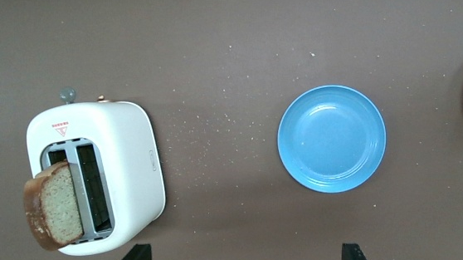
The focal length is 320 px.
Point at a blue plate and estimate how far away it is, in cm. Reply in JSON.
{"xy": [333, 129], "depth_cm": 60.2}
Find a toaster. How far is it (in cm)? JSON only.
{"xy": [104, 137], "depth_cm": 45.4}
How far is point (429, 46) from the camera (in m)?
0.60
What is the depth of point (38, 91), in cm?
61.1
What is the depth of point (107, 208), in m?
0.46
